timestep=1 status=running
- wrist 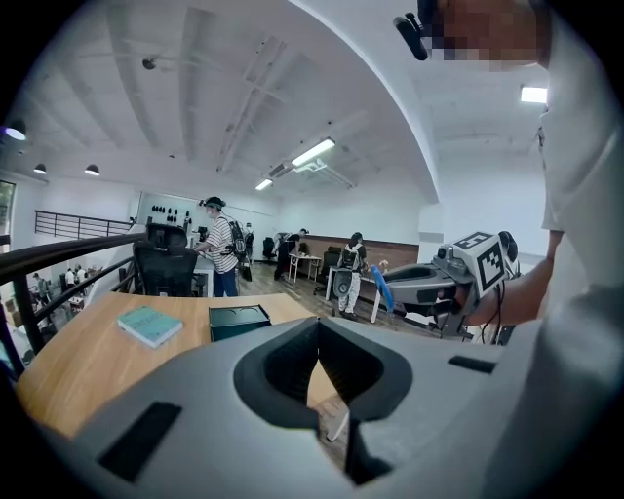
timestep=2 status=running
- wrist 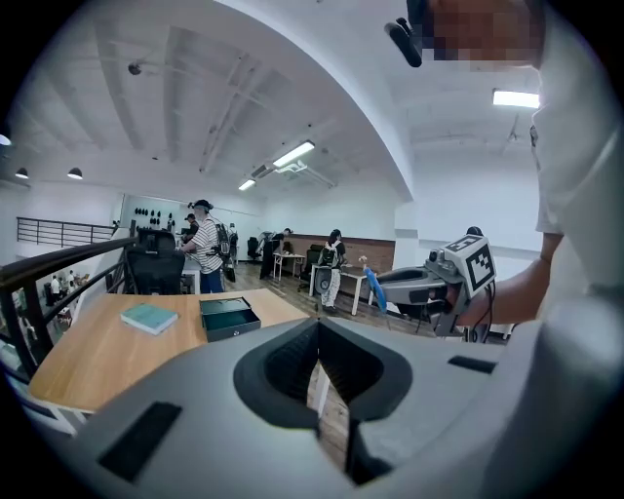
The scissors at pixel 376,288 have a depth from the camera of 0.20 meters.
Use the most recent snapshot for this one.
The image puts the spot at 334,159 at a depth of 3.17 meters.
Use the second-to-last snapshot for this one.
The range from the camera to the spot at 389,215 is 2.94 meters.
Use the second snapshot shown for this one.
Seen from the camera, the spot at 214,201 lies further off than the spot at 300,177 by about 0.73 meters.
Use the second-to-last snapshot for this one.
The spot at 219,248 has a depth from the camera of 1.57 meters.
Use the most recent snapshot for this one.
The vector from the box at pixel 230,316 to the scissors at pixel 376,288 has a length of 0.71 meters.
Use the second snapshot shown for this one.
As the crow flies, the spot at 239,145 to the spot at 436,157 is 4.47 meters.
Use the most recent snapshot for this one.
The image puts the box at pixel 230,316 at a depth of 0.62 meters.
